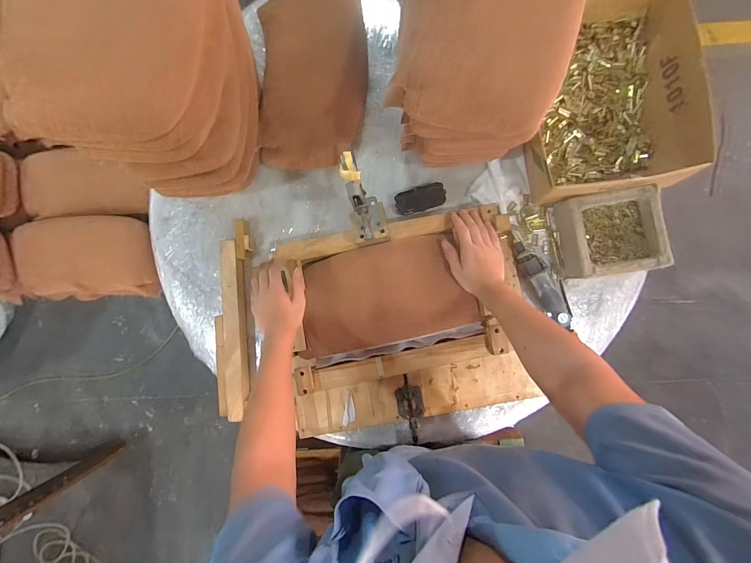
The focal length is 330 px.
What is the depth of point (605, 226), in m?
0.621
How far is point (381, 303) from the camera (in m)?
0.669
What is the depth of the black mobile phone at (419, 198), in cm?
74.4
